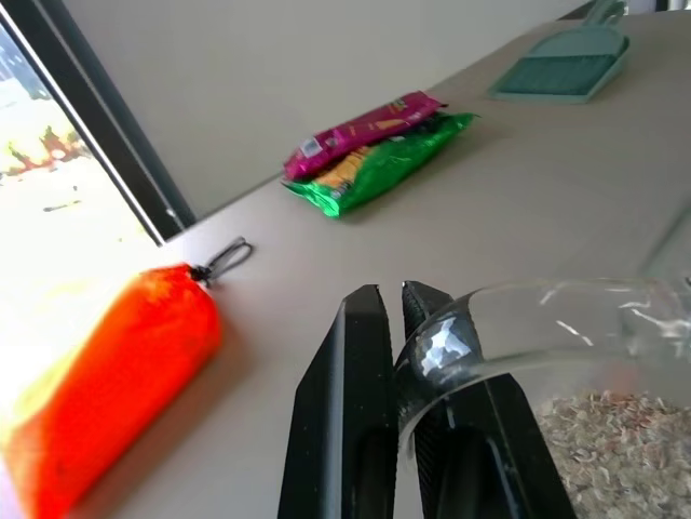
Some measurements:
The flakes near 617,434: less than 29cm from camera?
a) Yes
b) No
a
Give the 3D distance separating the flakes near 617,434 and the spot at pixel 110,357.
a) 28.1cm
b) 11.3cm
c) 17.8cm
a
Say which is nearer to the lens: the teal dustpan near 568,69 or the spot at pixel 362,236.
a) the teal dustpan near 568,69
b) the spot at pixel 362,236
b
